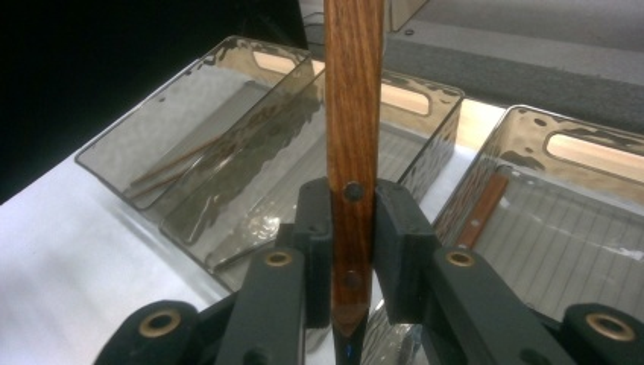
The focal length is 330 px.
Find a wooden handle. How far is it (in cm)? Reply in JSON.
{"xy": [351, 15], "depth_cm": 7.7}
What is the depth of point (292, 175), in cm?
38.6
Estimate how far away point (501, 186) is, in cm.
31.1
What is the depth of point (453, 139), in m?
0.334
